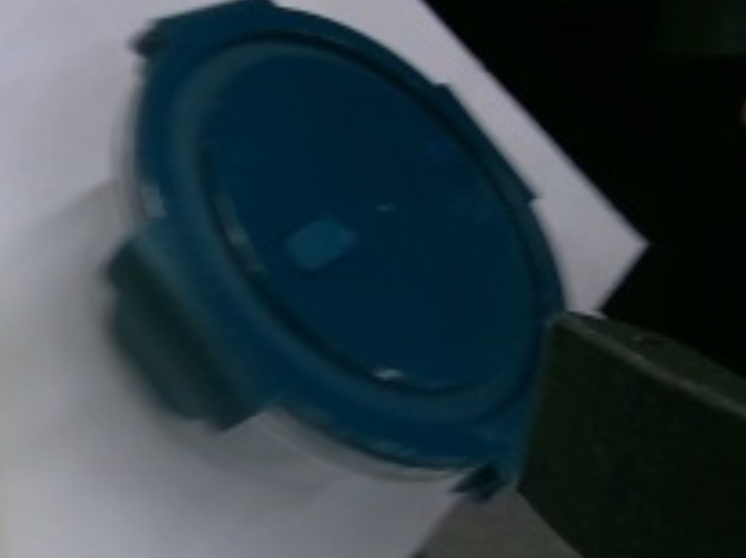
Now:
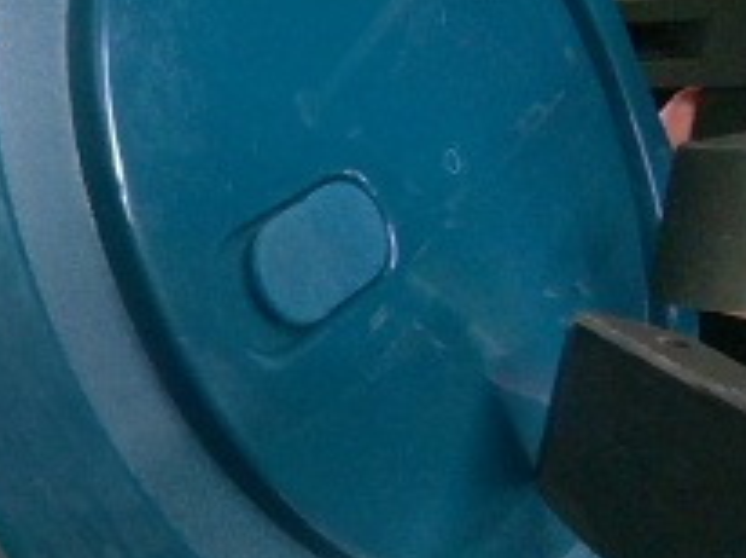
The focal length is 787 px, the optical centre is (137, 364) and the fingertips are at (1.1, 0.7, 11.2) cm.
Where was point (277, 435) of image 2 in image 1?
[307, 310]
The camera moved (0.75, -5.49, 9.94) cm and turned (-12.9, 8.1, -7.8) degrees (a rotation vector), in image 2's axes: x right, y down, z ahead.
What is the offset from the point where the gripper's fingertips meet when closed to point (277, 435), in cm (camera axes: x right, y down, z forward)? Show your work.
In image 1: (307, 310)
Lens distortion: small
Corrected for the turn = (307, 310) rotated by (12.9, -8.1, 7.8) degrees = (215, 146)
Shift in y = 146 - 435 = -289 px
Pixels from centre = 146 - 364 = -218 px
Depth = (focal length * move down - pixels from centre * move ahead) / shift = (787 * (-5.49) - (-218) * 9.94) / (-289) = (-4320.63 - (-2166.92)) / (-289) = -2153.71 / (-289) = 7.5 cm
Right of the camera = (x - centre x) * depth / focal length = (277 - 137) * 7.5 / 787 = 1.3 cm
Down from the camera = (y - centre y) * depth / focal length = (435 - 364) * 7.5 / 787 = 0.7 cm
From the fingertips = (right, down, depth) - fingertips = (1.3, 0.7, 7.5) - (1.1, 0.7, 11.2) = (0.2, 0.0, -3.7) cm
Would closing now pinch that exact spot? maybe
